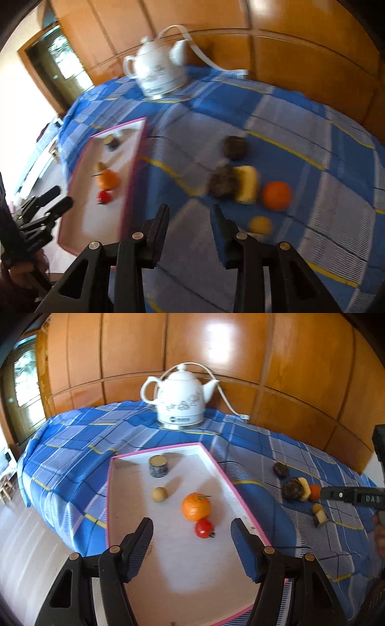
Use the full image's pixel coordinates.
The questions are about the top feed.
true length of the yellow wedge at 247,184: 2.0 inches
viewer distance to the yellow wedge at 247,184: 6.9 inches
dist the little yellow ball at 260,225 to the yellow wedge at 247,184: 2.1 inches
